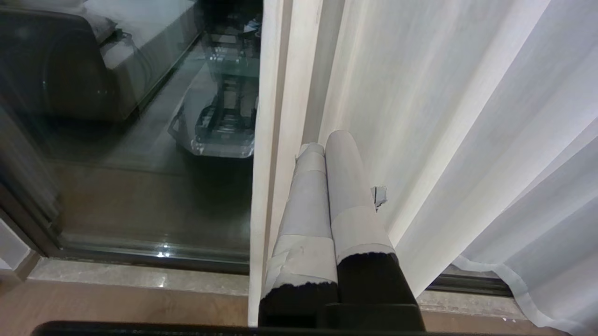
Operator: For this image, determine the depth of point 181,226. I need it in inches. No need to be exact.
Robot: I'd say 42 inches.
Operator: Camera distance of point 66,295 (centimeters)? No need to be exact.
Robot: Roughly 103 centimeters from the viewpoint.
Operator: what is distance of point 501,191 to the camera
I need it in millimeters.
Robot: Close to 556 millimeters.
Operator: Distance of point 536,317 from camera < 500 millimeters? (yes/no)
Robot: No.
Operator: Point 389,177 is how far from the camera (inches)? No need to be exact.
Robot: Depth: 23 inches.
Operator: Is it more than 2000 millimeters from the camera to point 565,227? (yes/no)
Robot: No.
